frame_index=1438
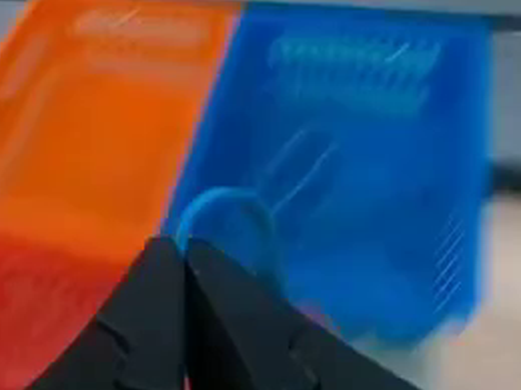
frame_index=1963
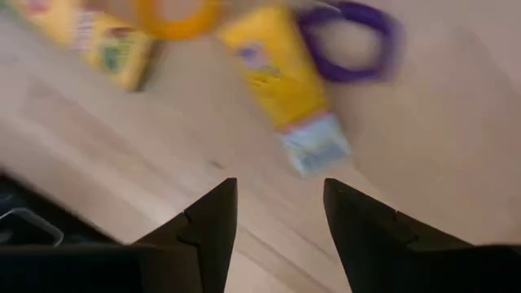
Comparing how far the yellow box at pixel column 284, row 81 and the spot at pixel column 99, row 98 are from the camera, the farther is the spot at pixel column 99, row 98.
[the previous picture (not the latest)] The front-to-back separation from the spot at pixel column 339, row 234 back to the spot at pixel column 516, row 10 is 159.9 centimeters.
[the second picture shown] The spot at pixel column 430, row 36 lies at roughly 14.3 centimeters from the camera.
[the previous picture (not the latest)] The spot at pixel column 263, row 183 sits 32.9 centimeters from the camera.
